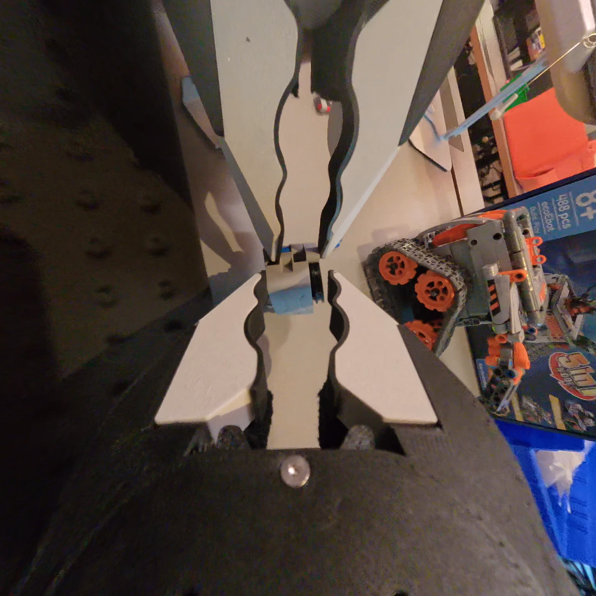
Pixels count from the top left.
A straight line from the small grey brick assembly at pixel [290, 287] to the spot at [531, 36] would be 463.4 cm long.
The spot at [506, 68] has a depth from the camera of 175.0 cm.
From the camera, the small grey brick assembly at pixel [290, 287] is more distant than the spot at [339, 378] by 6.0 cm.
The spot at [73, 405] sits 9.7 cm from the camera.
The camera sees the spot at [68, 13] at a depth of 11.3 cm.
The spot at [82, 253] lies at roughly 10.5 cm from the camera.
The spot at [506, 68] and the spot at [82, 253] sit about 275.9 cm from each other.
